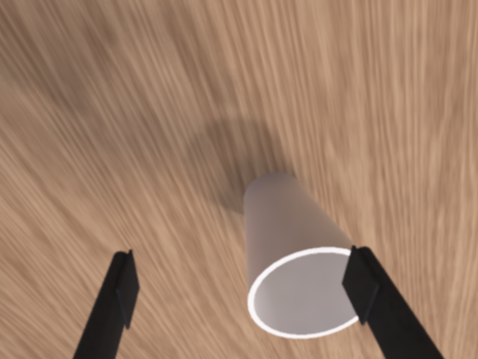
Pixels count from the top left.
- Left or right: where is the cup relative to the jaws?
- The answer is right.
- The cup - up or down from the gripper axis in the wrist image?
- Go down to aim at the cup.
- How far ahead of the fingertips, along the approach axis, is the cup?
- Roughly 6.3 cm ahead of the tips.
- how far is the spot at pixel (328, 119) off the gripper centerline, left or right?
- About 8.0 cm right, I think.
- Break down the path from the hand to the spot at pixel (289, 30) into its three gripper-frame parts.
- 4.0 cm right, 8.8 cm up and 13.5 cm forward in the gripper frame.
